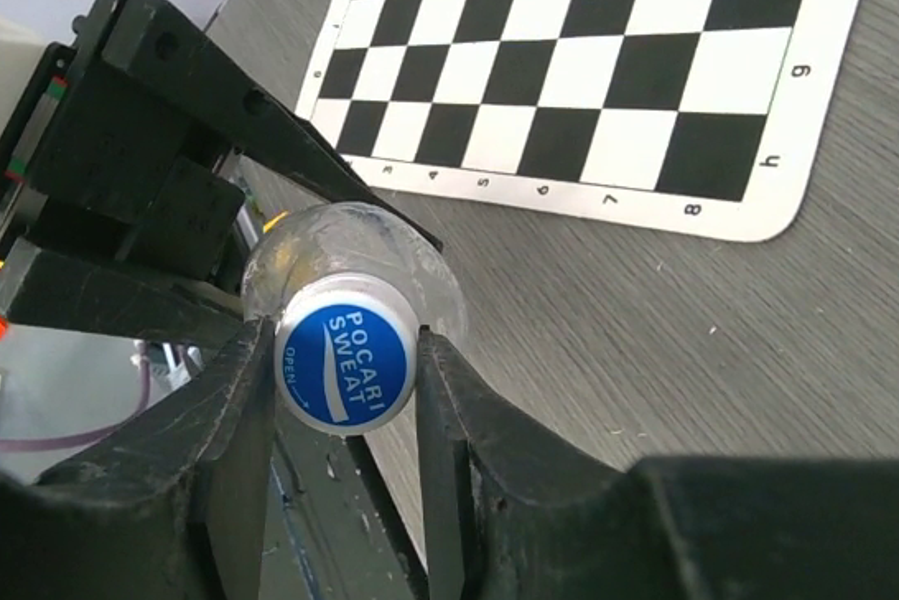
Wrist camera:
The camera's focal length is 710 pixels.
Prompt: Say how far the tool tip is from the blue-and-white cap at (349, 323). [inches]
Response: 0.5 in

